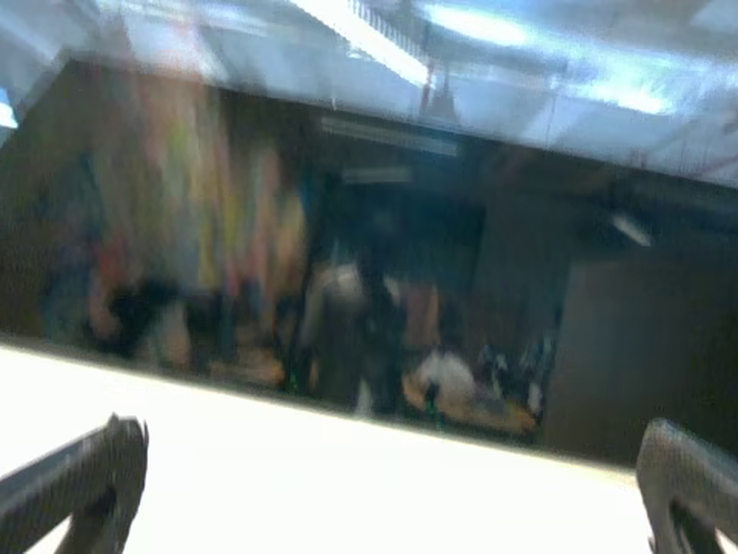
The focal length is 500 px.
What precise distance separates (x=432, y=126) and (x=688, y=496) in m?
0.703

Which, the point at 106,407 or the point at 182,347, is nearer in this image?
the point at 106,407

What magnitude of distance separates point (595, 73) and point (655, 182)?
0.188m

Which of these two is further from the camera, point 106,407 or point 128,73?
point 128,73

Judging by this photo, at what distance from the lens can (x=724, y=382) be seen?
731 millimetres

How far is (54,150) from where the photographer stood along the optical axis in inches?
29.26

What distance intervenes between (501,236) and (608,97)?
0.247 meters

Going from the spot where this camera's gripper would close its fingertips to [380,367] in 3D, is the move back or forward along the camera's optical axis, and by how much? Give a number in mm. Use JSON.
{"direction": "forward", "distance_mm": 667}

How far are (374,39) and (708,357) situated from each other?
0.690 meters

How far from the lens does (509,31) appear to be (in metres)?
0.694

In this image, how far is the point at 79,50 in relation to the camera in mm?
732

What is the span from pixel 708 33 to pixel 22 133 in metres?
0.956

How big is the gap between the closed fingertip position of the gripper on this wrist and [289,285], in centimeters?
67.8

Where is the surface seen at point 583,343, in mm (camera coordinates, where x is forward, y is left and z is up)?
(757, -333, -104)

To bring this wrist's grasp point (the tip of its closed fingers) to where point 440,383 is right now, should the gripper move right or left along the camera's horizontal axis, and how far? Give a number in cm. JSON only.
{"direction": "right", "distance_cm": 10.7}

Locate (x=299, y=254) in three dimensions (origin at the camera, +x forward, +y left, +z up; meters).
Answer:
(0.762, 0.104, 0.034)

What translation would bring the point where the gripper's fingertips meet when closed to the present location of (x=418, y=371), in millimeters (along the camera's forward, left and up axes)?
(668, -74, -110)

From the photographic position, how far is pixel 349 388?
75.9cm

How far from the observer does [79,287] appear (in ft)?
2.457

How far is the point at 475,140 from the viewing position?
753 millimetres

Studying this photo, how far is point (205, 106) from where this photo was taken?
749 millimetres

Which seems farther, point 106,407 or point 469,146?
point 469,146

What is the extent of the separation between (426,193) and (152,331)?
0.457 meters

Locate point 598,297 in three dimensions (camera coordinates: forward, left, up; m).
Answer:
(0.755, -0.356, -0.032)

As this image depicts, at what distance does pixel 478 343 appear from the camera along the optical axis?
765 mm
